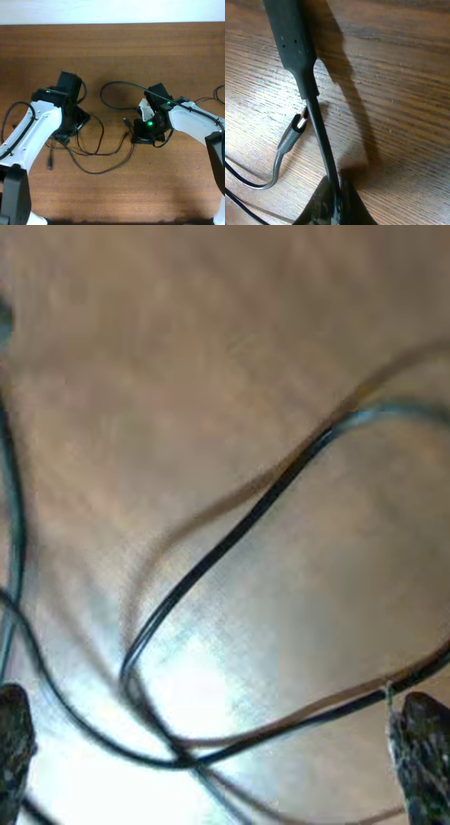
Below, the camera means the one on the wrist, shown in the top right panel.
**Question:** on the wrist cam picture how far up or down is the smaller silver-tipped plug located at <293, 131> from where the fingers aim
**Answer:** 0.024 meters up.

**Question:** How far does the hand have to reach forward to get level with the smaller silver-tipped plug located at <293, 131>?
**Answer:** 0.010 meters.

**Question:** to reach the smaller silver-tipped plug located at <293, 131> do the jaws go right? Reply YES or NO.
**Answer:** NO.

